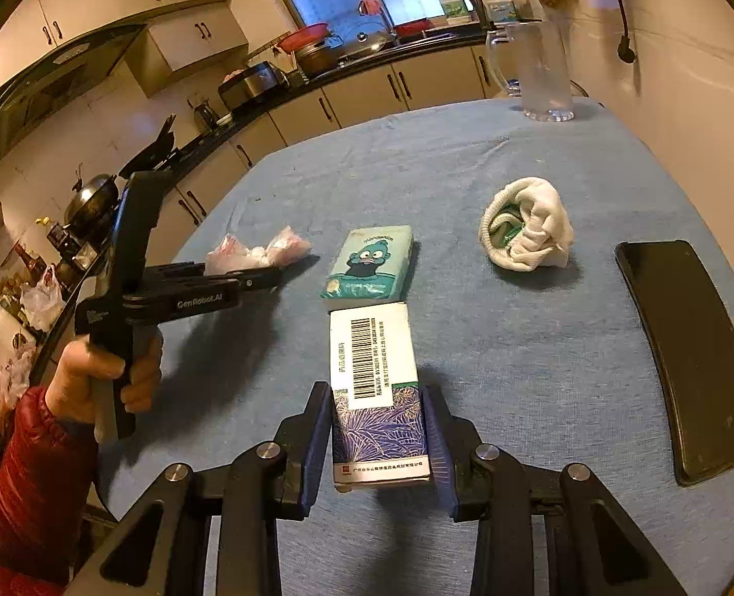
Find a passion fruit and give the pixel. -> I can't find the passion fruit in this picture.
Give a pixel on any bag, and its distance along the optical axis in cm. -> (258, 251), 28 centimeters
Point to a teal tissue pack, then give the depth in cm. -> (370, 264), 23 centimeters
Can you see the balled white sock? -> Yes
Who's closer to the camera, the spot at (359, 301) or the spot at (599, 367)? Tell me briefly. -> The spot at (599, 367).
